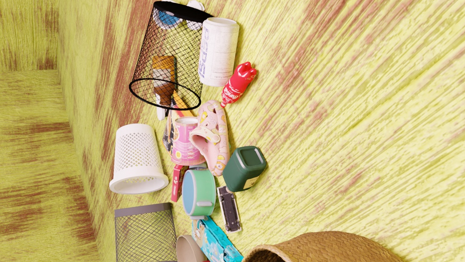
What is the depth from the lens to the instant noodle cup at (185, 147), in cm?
101.4
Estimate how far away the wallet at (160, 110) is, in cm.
125.2
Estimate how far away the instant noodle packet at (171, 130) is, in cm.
114.6
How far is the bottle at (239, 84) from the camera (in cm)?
83.8
